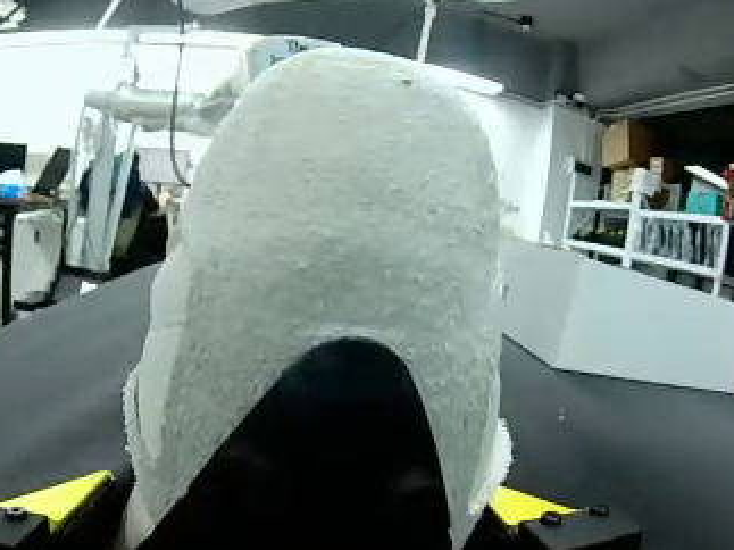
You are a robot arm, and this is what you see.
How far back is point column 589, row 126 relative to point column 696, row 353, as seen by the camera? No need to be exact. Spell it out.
fifteen feet

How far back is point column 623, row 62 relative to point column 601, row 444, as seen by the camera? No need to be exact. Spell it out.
thirteen feet

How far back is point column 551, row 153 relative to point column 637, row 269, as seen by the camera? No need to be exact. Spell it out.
three feet

